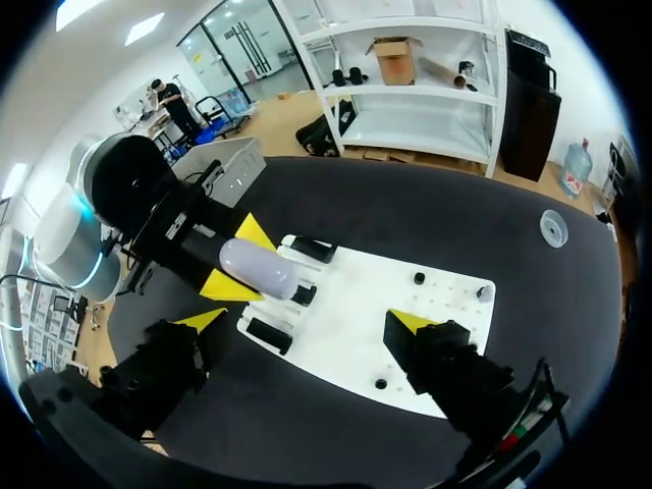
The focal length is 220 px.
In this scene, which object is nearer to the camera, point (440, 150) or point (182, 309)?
point (182, 309)

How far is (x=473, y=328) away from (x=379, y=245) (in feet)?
0.525

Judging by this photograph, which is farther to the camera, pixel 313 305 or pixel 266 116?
pixel 266 116

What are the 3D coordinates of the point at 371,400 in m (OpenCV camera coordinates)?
(0.060, 0.169, 0.170)

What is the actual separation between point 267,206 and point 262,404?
0.326 meters

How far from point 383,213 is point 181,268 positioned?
0.259m

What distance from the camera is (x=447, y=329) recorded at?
6.9 cm

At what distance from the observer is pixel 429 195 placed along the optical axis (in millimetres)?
285

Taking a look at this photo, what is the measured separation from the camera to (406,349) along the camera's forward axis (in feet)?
0.266

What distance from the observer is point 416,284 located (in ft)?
0.726

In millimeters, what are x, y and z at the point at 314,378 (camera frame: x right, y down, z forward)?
(1, 156, 203)

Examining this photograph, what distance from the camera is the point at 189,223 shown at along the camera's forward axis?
16.5 centimetres

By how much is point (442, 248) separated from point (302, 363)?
21.9 cm

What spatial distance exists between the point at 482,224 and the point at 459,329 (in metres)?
0.242

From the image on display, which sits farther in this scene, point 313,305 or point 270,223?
point 270,223

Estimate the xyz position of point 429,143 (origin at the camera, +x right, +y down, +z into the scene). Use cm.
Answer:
(76.5, -63.0, 118.0)

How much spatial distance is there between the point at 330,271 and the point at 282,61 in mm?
3765

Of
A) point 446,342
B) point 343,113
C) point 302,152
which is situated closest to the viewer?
point 446,342

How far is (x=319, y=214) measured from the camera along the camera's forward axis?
0.335 m

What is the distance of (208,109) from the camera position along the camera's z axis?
2715 mm

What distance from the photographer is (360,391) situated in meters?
0.177

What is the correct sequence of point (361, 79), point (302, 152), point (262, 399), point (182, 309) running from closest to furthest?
1. point (262, 399)
2. point (182, 309)
3. point (361, 79)
4. point (302, 152)

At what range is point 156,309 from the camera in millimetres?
345
